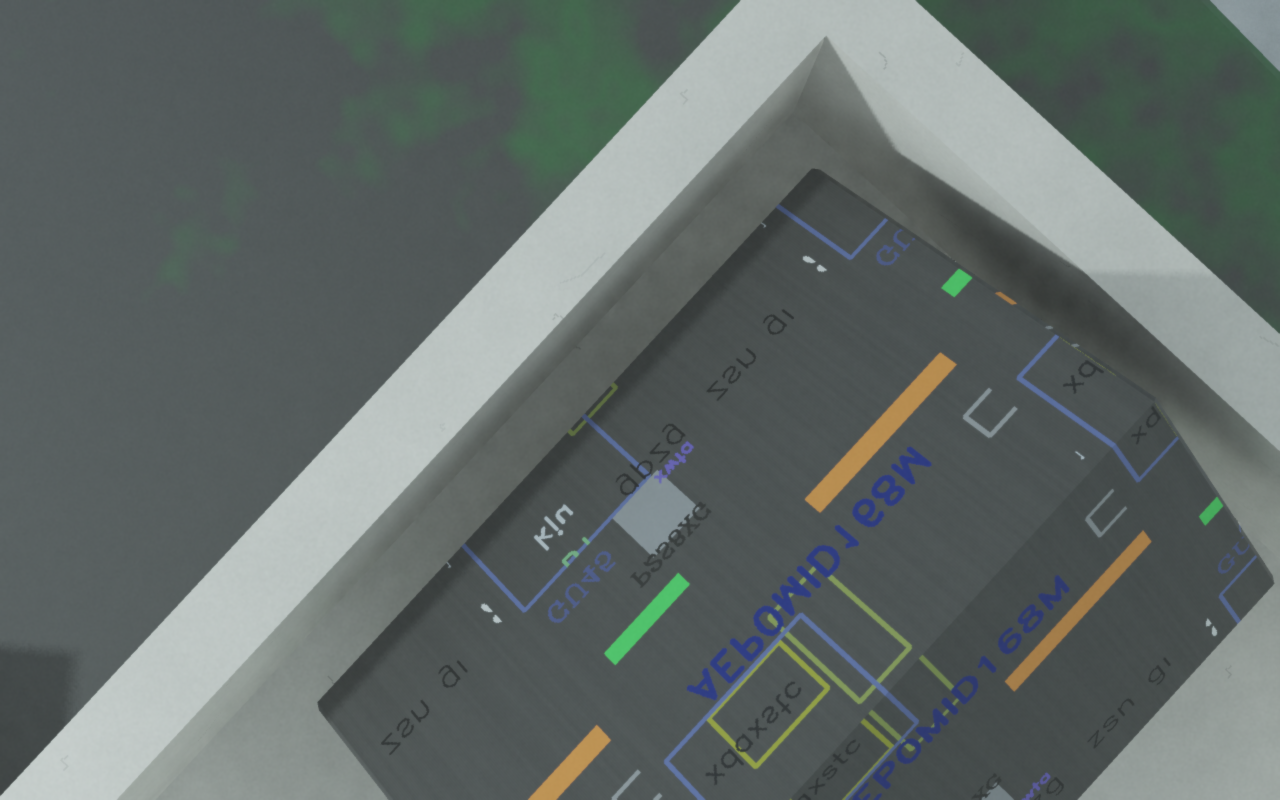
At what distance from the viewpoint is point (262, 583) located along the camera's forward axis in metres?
0.341

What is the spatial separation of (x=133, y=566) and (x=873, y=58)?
0.173 metres

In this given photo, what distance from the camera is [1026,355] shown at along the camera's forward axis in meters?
0.329

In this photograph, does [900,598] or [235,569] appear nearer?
[900,598]

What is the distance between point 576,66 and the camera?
16.52 inches

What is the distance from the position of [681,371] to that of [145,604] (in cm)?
12.2

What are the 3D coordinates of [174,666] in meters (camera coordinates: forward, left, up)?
(0.341, 0.072, -0.041)

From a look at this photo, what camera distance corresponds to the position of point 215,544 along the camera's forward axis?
41.6cm

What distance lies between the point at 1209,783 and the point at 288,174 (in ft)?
0.684

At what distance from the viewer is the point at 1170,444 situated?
1.055 feet

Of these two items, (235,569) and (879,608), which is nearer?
(879,608)

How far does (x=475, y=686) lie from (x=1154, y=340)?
0.395 ft

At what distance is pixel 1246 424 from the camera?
0.344 meters

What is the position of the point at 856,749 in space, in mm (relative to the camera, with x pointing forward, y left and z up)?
(315, -31, -50)

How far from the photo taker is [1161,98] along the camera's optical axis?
41.9cm

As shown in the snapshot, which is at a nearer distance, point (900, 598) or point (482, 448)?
point (900, 598)

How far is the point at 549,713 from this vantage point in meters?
0.340

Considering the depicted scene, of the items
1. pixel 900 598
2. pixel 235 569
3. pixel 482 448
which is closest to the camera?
pixel 900 598

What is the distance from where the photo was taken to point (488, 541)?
0.364m

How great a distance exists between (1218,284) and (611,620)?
4.26 inches

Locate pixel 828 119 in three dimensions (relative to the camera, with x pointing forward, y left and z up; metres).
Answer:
(0.397, -0.034, 0.051)

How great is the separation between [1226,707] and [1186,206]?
0.312 ft

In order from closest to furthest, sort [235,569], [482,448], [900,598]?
[900,598]
[235,569]
[482,448]
